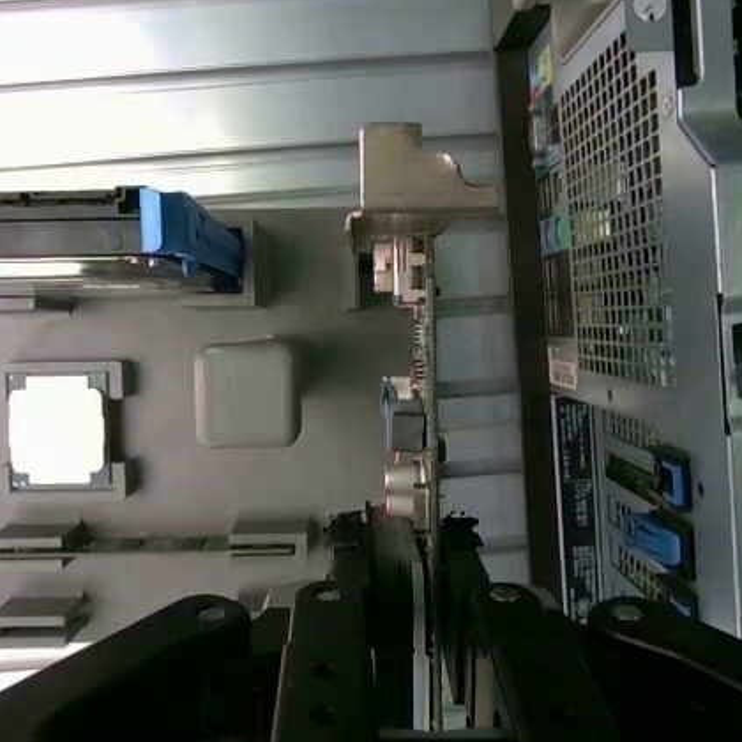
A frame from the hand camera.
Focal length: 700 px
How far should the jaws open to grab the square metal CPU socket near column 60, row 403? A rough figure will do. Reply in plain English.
Around 49 millimeters across.

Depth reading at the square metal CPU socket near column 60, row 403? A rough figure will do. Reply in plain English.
316 millimeters from the camera.

